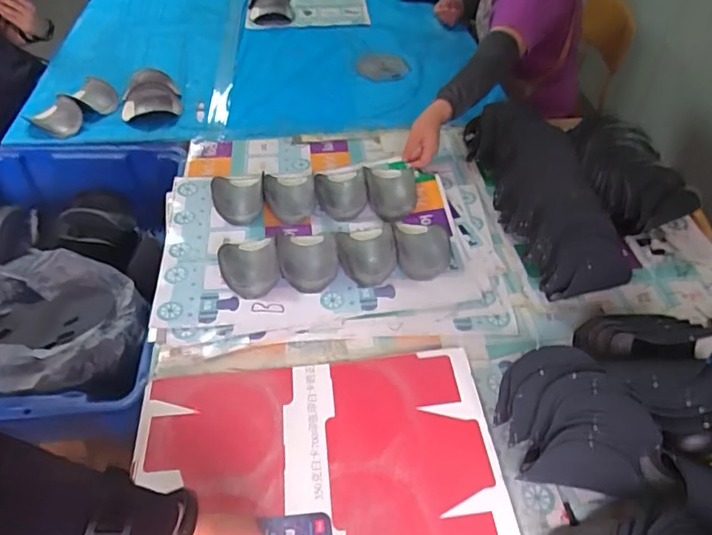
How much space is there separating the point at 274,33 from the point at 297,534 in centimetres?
161.5

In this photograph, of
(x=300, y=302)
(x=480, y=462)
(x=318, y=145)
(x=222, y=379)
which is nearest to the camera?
(x=480, y=462)

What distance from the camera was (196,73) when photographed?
1485 mm

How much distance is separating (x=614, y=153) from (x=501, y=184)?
25.1 centimetres

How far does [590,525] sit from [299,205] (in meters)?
0.734

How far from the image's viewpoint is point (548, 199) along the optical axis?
95.4cm

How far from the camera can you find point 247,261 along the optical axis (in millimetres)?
935

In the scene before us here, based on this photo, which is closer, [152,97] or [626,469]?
[626,469]

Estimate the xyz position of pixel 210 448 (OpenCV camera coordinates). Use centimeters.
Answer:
(-19.6, 24.4, 71.6)

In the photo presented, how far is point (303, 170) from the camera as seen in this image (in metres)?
1.182

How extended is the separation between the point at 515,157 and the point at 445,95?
0.218 metres

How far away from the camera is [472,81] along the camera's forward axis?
1.195 metres

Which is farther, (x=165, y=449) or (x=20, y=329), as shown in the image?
(x=20, y=329)

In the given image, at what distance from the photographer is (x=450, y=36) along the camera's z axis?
181.8 cm

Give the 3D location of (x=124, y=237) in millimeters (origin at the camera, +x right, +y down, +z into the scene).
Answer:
(-505, -65, 1162)

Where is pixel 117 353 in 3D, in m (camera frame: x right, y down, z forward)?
(-0.390, 0.141, 0.870)

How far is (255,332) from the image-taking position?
2.777 feet

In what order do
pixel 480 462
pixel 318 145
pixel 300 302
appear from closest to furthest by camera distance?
1. pixel 480 462
2. pixel 300 302
3. pixel 318 145

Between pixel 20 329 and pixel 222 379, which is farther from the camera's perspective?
pixel 20 329

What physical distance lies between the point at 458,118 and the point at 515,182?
0.945 ft

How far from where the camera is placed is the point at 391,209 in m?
1.071

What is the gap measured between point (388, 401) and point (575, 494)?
26.6 centimetres

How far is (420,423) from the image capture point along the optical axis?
737 mm
